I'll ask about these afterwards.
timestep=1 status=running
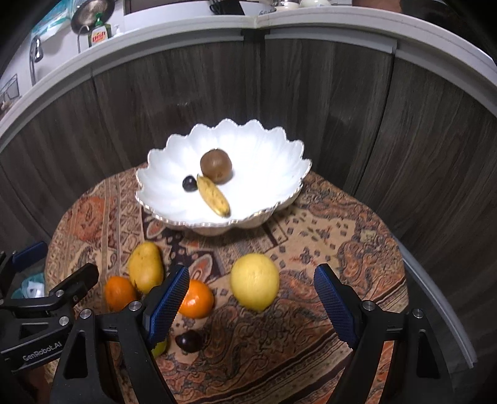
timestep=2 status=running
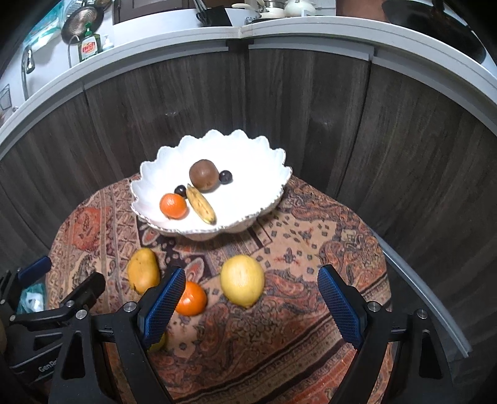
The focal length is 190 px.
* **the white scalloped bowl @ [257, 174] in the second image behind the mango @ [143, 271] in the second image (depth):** 154 mm
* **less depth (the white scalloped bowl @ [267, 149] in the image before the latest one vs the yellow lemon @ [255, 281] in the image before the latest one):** the yellow lemon
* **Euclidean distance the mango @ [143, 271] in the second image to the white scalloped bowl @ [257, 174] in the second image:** 269 mm
